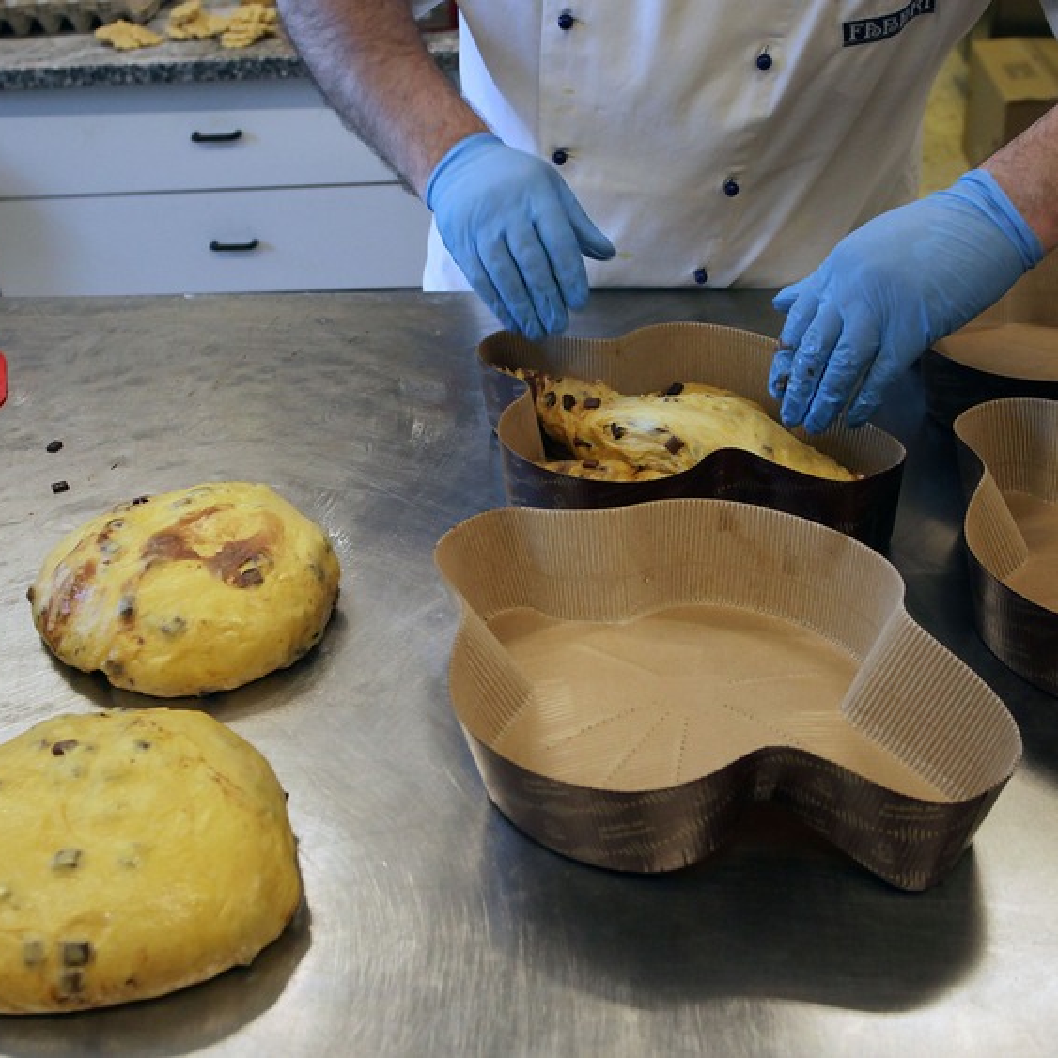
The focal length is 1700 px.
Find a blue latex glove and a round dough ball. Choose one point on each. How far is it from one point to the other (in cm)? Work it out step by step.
Blue latex glove: pixel (893, 297), depth ≈ 88.0 cm
Round dough ball: pixel (98, 863), depth ≈ 67.3 cm
Offset in the image plane ≈ 43.9 cm
Depth offset = 88.0 - 67.3 = 20.7 cm
Straight-line distance = √(offset in the image plane² + depth offset²) = √(43.9² + 20.7²) = 48.5 cm
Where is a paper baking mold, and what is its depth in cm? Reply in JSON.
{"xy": [711, 686], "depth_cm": 78.0}
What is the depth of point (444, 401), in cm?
103.5
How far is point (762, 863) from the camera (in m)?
0.710
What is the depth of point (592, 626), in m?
0.822
